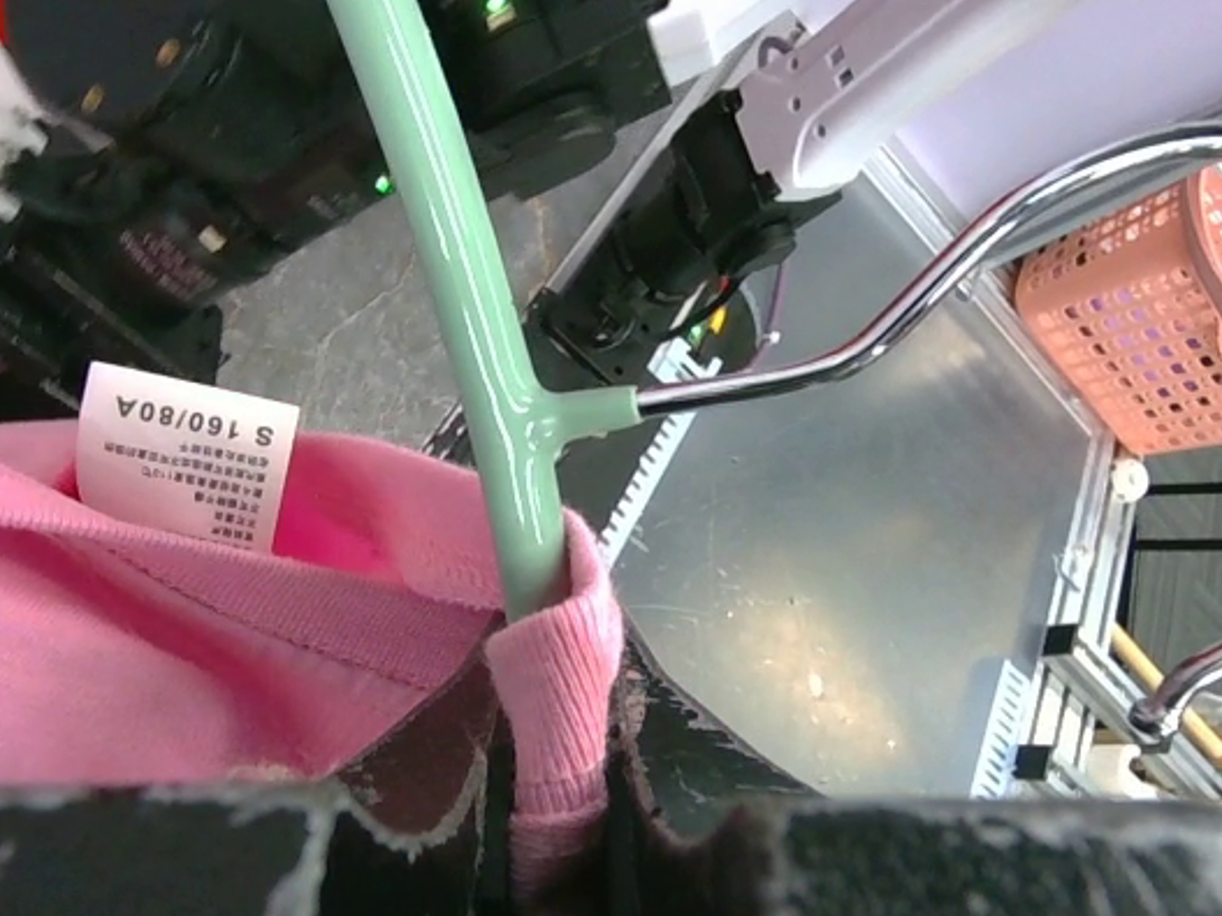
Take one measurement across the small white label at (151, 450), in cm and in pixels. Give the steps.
Physical size ≈ 4.2 cm
Opposite edges: (79, 434), (283, 480)
Apparent size = √((283 − 79)² + (480 − 434)²) = 209 px
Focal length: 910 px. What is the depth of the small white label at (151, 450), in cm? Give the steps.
Depth = focal length × physical size / apparent size = 910 × 4.2 / 209 = 18.3 cm
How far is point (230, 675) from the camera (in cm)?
17.1
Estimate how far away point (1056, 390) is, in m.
0.85
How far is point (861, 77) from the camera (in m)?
0.40
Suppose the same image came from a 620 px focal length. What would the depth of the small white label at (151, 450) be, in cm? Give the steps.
Depth = focal length × physical size / apparent size = 620 × 4.2 / 209 = 12.5 cm
